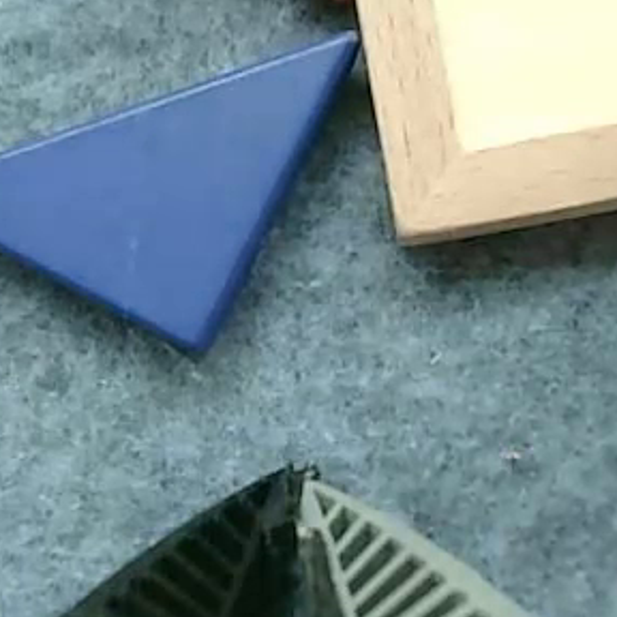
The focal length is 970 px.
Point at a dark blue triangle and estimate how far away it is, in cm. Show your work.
Location: (144, 206)
Edges: (128, 113), (209, 345)
Span in pixels = sqrt((209 - 128)^2 + (345 - 113)^2) = 246 px
Physical span: about 3.3 cm
Depth = focal length * physical span / span in pixels = 970 * 3.3 / 246 = 13.0 cm
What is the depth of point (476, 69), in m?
0.132
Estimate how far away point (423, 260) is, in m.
0.134
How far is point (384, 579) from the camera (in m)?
0.104
